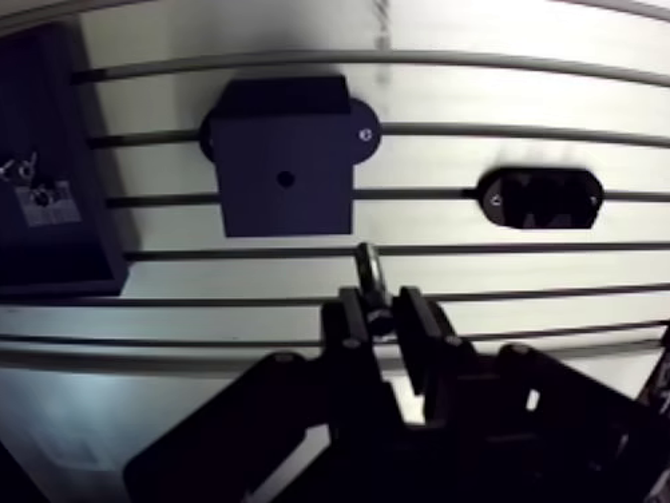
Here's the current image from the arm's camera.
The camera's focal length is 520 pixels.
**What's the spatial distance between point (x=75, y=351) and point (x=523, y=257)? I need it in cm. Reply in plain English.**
Roughly 42.3 cm.

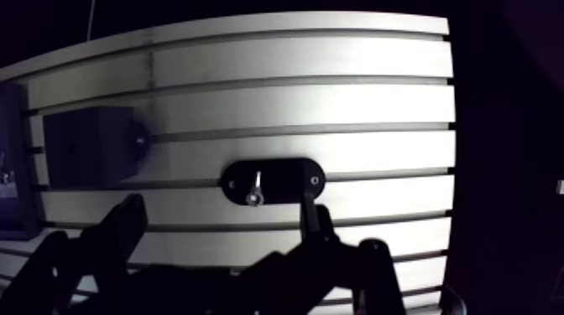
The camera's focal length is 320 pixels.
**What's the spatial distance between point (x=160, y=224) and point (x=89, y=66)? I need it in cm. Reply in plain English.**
Roughly 20.5 cm.

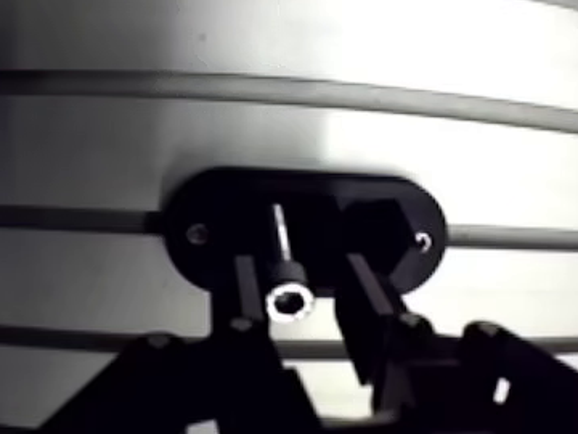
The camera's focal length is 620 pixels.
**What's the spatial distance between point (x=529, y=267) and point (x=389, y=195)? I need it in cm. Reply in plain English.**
Roughly 7.8 cm.

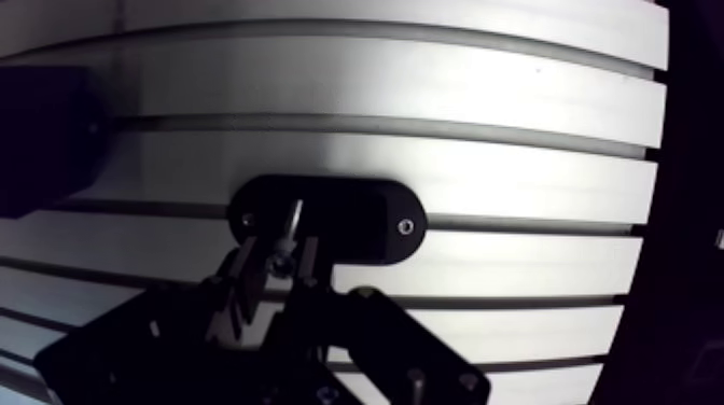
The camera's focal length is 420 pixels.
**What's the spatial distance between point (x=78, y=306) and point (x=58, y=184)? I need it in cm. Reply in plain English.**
Roughly 11.0 cm.

